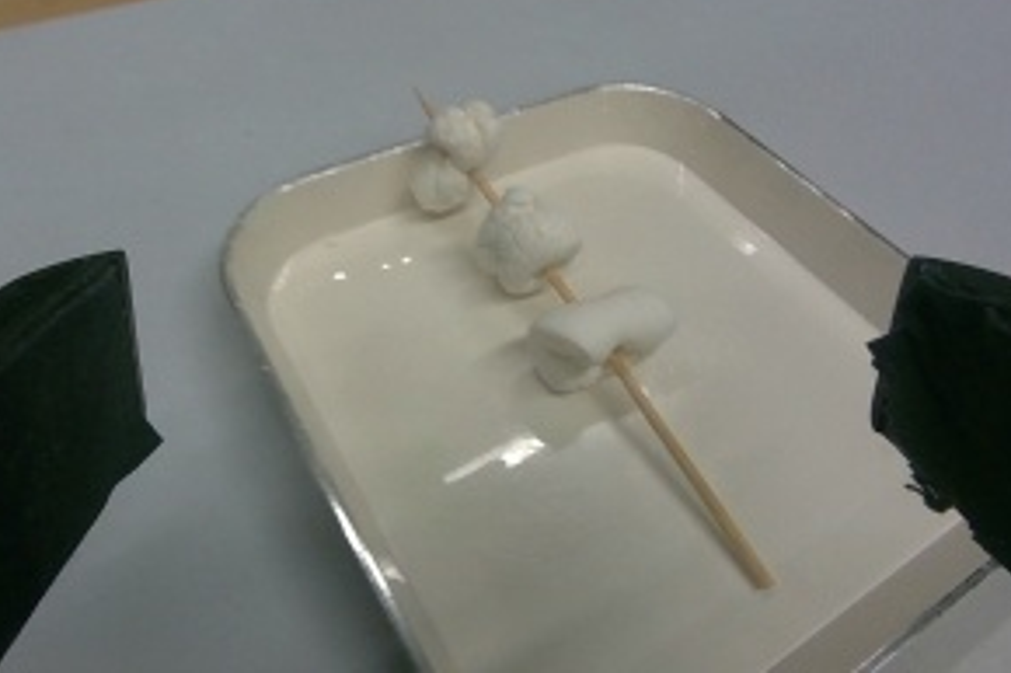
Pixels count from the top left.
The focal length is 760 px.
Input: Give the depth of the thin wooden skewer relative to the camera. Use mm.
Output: 175 millimeters
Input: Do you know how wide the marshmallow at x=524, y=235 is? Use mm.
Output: 20 millimeters
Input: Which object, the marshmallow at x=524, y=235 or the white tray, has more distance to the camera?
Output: the marshmallow
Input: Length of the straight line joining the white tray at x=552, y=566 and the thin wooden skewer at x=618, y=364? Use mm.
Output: 49 millimeters
